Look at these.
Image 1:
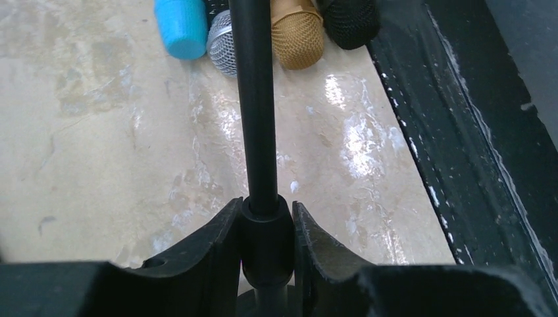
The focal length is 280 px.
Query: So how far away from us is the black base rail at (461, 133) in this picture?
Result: Roughly 25 centimetres
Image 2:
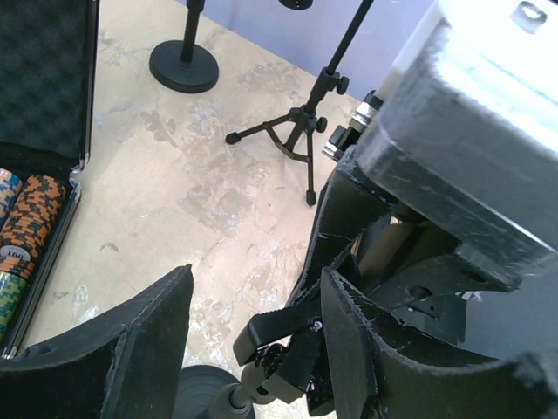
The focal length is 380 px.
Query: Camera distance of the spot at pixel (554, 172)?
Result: Roughly 5 centimetres
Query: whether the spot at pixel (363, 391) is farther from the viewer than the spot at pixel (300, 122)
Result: No
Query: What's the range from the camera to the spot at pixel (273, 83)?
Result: Roughly 66 centimetres
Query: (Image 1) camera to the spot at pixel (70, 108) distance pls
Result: Roughly 27 centimetres
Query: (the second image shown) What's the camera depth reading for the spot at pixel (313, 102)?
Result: Roughly 48 centimetres
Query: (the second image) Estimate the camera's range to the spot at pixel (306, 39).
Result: Roughly 69 centimetres
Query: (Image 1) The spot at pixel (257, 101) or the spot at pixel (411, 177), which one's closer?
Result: The spot at pixel (257, 101)
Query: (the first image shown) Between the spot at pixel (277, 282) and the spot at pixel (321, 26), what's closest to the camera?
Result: The spot at pixel (277, 282)
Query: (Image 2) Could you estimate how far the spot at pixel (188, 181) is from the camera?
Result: Roughly 50 centimetres
